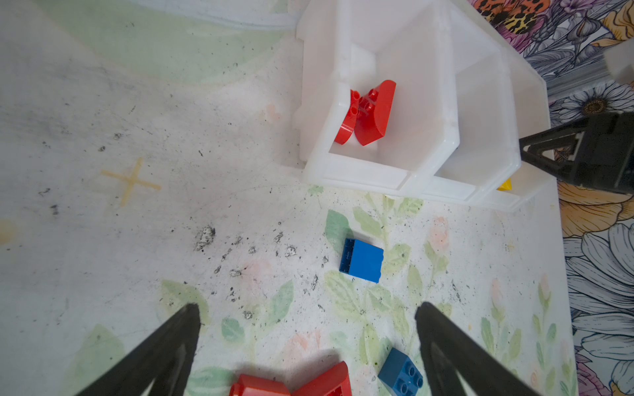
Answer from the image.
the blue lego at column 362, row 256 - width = 39 millimetres
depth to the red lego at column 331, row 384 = 175 millimetres
